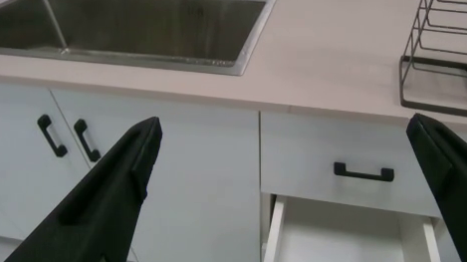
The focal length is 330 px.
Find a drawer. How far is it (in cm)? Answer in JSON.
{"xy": [360, 248], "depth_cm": 75.2}
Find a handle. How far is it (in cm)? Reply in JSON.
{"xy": [387, 173], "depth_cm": 55.0}
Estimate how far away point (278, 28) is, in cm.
69.8
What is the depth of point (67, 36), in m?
0.975
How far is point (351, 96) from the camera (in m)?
0.502
